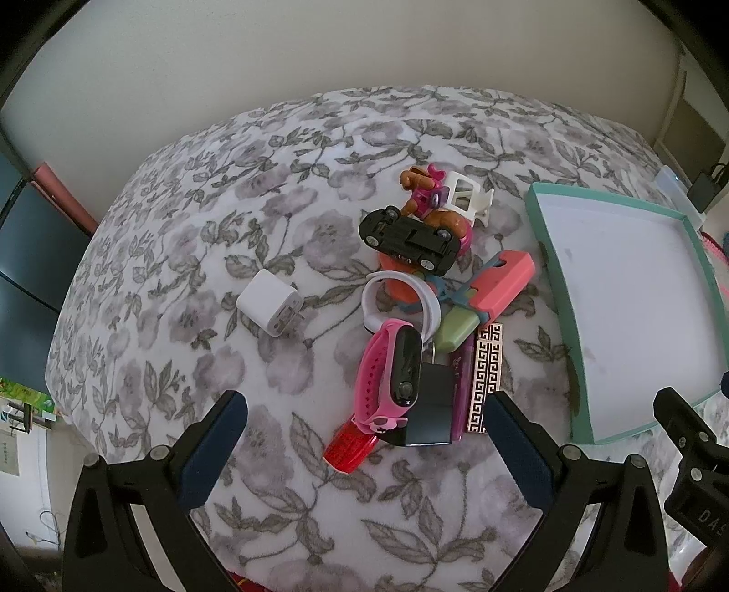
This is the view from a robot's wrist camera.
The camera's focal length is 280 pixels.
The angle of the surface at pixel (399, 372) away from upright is 67°.
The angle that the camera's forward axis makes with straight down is 28°.
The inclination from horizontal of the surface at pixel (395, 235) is 2°.
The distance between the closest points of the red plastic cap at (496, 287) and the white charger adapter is 13.0 centimetres.
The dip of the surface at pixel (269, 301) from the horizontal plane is 3°.
